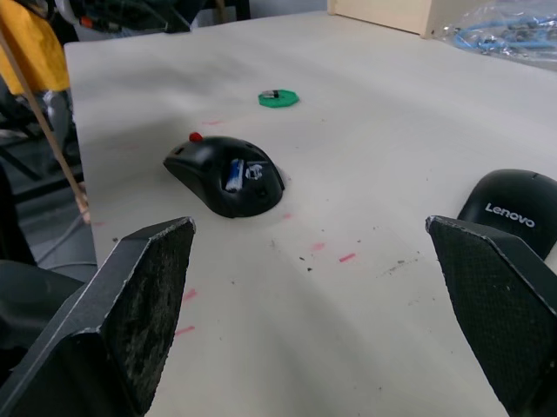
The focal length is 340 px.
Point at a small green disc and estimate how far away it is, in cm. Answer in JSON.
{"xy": [287, 97], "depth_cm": 40.0}
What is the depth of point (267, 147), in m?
0.318
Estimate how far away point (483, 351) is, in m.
0.075
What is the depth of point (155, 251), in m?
0.074
